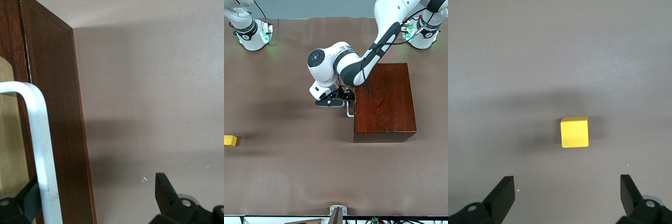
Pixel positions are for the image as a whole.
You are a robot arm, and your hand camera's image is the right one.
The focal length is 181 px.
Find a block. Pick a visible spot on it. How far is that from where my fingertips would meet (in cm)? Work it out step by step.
Where the fingertips would meet: pixel (567, 178), depth ≈ 16.4 cm
Block: pixel (574, 131), depth ≈ 32.9 cm
Ahead = object depth − fingertip depth = 32.9 − 16.4 = 16.5 cm
Right of the fingertips ≈ 0.2 cm
Down from the fingertips ≈ -2.5 cm
Straight-line distance = √(ahead² + right² + down²) = √(16.5² + 0.2² + (-2.5)²) = 16.7 cm
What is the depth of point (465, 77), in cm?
36.2
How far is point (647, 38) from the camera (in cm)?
34.7
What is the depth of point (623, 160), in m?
0.385
